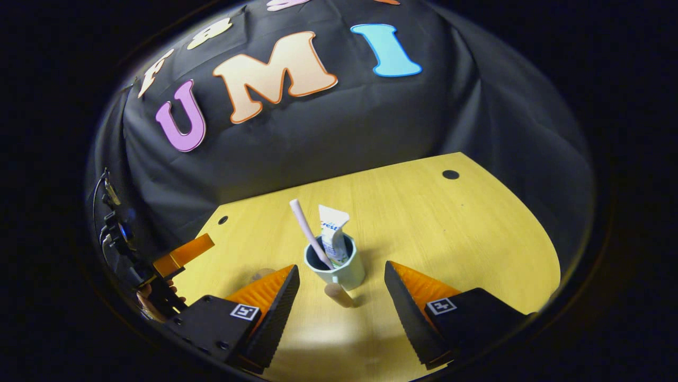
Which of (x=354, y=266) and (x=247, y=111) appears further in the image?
(x=247, y=111)

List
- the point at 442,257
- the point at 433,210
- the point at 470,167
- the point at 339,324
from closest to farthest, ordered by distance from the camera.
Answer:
the point at 339,324
the point at 442,257
the point at 433,210
the point at 470,167

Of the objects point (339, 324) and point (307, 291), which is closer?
point (339, 324)

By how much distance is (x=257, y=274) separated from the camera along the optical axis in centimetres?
30.8

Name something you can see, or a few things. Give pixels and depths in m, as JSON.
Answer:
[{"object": "yellow wood-grain counter", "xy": [450, 233], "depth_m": 0.290}]

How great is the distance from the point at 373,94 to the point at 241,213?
0.664 meters

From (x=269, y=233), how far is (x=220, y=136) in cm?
37.9

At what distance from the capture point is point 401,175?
0.541 metres

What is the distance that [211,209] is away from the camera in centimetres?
59.9

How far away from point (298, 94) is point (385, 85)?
29.5 centimetres

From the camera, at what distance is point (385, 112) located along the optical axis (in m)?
0.511

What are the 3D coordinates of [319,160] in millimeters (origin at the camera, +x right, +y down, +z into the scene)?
(-73, -138, 580)

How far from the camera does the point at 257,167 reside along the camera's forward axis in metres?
0.532

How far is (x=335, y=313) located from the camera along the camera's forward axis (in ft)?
0.693

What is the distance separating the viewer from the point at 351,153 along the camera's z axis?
1.910 ft

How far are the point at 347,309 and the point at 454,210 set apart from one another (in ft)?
1.094

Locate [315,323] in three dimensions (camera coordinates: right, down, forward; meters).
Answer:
(-0.039, 0.235, 0.199)

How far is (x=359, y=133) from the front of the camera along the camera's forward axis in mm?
545
